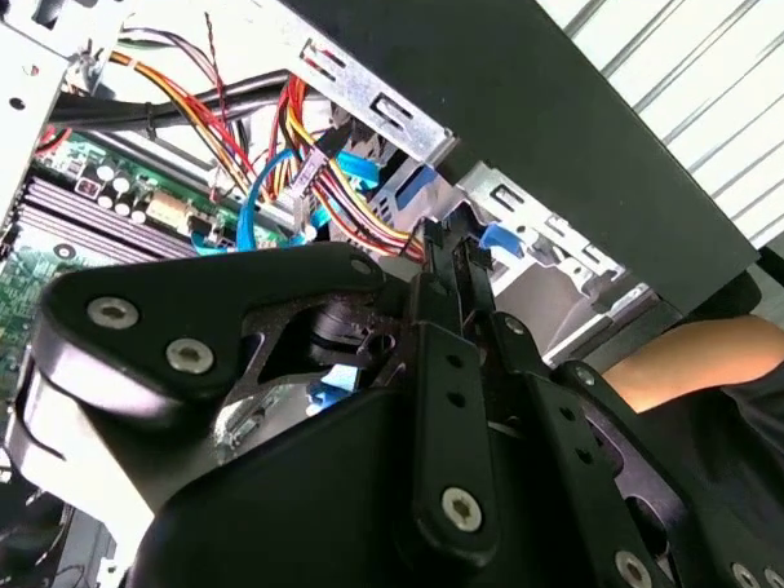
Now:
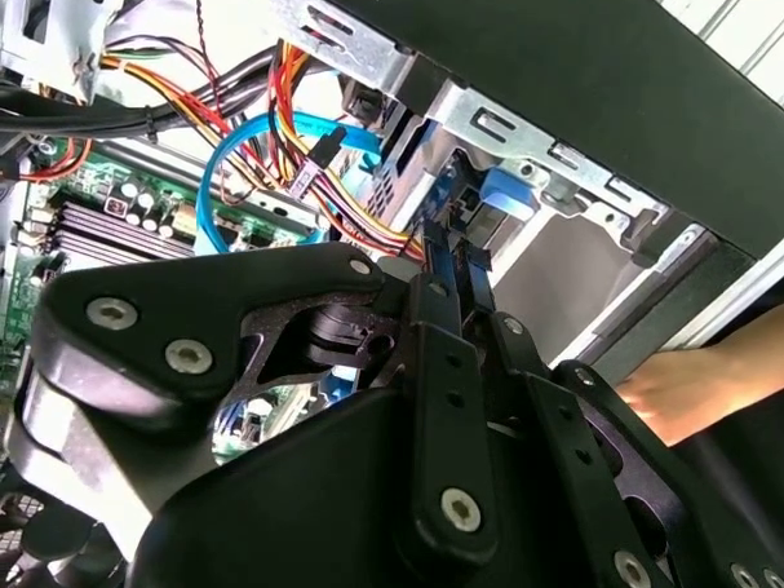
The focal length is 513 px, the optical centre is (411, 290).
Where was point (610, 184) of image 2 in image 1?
[586, 249]
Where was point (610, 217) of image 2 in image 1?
[577, 270]
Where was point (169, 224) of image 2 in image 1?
[143, 210]
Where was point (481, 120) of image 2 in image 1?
[498, 194]
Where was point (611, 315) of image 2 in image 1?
[567, 346]
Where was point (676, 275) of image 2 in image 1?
[622, 321]
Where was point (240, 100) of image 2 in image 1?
[244, 109]
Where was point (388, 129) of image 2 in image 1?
[383, 159]
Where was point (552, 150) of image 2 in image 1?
[547, 221]
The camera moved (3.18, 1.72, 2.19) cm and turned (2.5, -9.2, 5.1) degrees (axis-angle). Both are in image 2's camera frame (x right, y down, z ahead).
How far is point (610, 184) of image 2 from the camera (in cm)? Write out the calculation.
Same point in image 1: (586, 249)
Lens distortion: small
With the camera's turn undone = (586, 249) rotated by (-2.5, 9.2, -5.1) degrees = (680, 249)
Disparity in x = 680 - 610 = 70 px
Pixels from centre = 680 - 411 = 269 px
Depth = (focal length × move right - pixels from centre × move ahead) / disparity = (513 × 3.18 - 269 × 2.19) / 70 = (1631.34 - 589.11) / 70 = 1042.23 / 70 = 14.9 cm
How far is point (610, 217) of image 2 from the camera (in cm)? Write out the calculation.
Same point in image 1: (577, 270)
Lens distortion: small
With the camera's turn undone = (577, 270) rotated by (-2.5, 9.2, -5.1) degrees = (672, 272)
Disparity in x = 672 - 610 = 62 px
Pixels from centre = 672 - 411 = 261 px
Depth = (focal length × move right - pixels from centre × move ahead) / disparity = (513 × 3.18 - 261 × 2.19) / 62 = (1631.34 - 571.59) / 62 = 1059.75 / 62 = 17.1 cm
